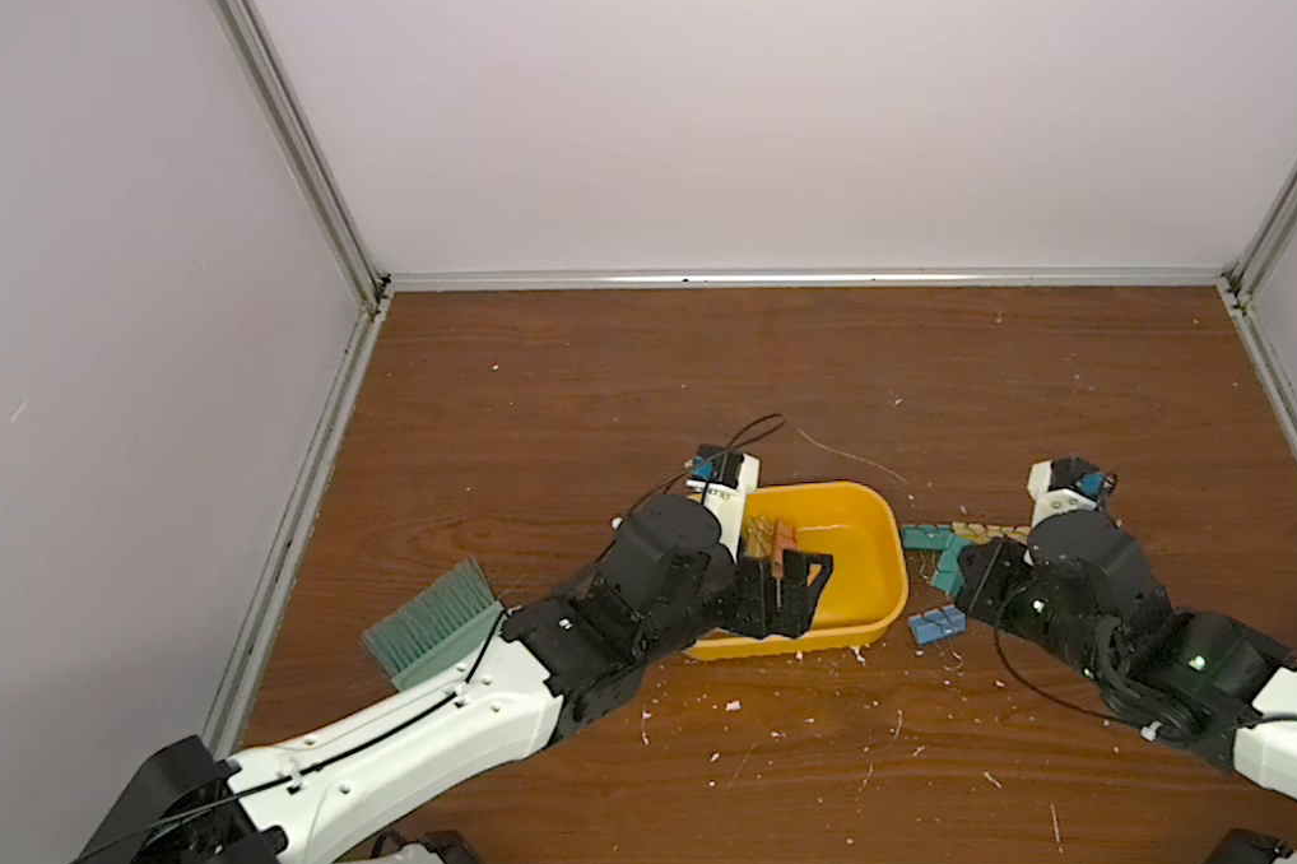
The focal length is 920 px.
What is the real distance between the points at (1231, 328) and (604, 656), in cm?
95.8
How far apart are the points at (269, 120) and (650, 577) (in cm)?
77.0
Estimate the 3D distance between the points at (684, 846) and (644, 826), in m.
0.042
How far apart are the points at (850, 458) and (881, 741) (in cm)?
31.9
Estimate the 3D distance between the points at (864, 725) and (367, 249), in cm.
88.6
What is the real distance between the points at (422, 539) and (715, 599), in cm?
44.5
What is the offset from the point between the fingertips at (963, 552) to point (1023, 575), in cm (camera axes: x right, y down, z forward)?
2.2, -0.4, -10.5
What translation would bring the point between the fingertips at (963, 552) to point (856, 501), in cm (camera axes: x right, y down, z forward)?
-8.0, -2.6, 12.8
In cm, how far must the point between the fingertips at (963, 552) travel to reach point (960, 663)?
15.6
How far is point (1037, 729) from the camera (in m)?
0.863
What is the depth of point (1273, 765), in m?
0.521
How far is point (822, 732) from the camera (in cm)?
86.0
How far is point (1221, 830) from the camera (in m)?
0.706
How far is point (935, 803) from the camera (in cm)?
82.1
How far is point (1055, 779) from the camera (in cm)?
83.3
